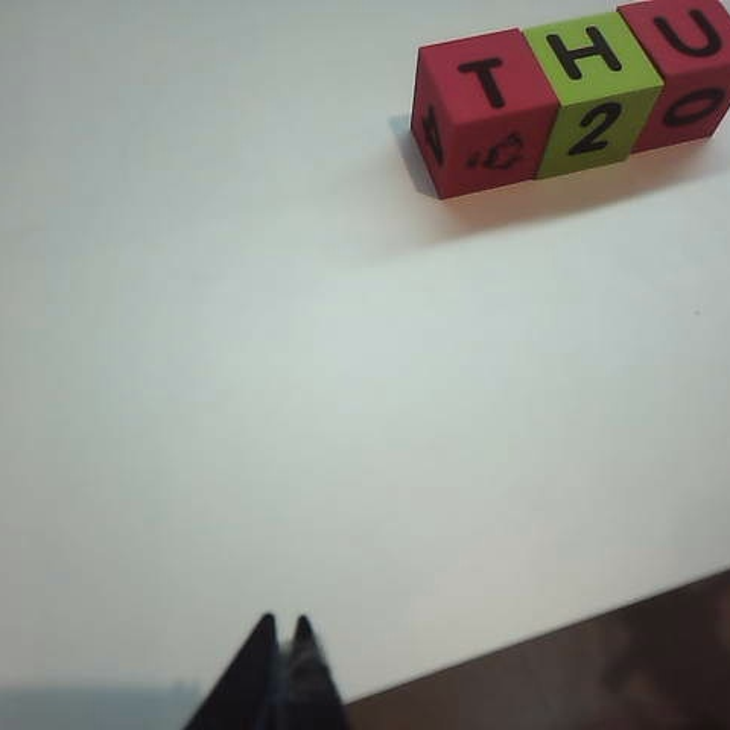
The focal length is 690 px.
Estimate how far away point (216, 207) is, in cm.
34.6
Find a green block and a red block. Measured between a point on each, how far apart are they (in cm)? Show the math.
Green block: at (606, 82), depth ≈ 31.4 cm
Red block: at (484, 110), depth ≈ 30.7 cm
Gap across the image ≈ 5.8 cm
Depth gap = 31.4 - 30.7 = 0.7 cm
Distance = sqrt(gap across the image^2 + depth gap^2) = sqrt(5.8^2 + 0.7^2) = 5.8 cm
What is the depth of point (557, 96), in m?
0.310
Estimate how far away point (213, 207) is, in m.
0.346
